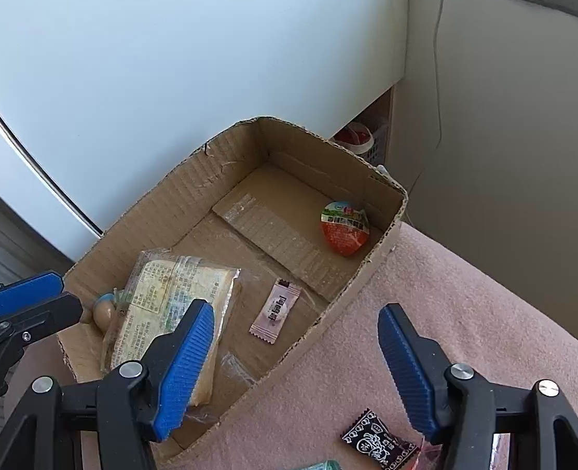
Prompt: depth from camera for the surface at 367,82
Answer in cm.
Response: I'd estimate 50.7 centimeters.

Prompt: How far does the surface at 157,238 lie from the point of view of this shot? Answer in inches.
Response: 10.7 inches, roughly.

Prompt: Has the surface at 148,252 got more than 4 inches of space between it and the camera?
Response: Yes.

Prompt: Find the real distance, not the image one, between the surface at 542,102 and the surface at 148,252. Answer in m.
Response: It's about 0.606 meters.

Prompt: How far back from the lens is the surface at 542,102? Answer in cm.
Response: 37.8 centimeters from the camera.

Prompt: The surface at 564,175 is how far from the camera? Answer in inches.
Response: About 16.7 inches.

